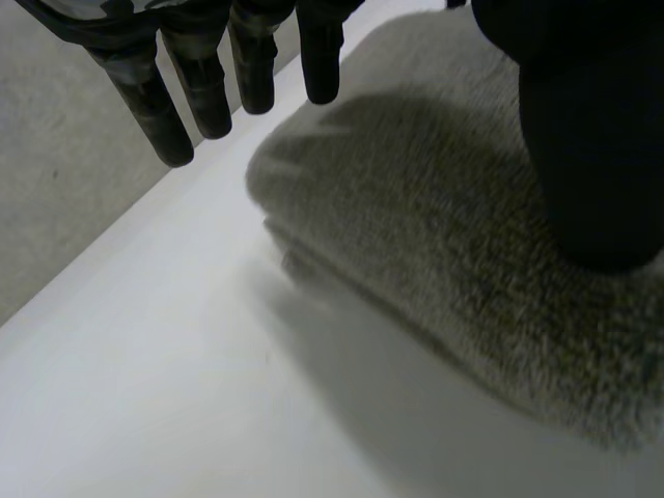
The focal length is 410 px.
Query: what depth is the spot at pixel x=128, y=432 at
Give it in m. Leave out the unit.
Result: 0.226
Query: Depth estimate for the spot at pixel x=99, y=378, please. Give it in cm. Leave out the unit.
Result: 28.3
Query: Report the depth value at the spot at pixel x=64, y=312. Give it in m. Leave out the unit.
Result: 0.432
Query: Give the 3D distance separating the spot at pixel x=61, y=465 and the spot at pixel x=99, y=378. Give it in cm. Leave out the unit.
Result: 5.9
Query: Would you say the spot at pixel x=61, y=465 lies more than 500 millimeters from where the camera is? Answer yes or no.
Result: no
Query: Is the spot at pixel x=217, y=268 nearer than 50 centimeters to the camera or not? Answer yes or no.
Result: yes
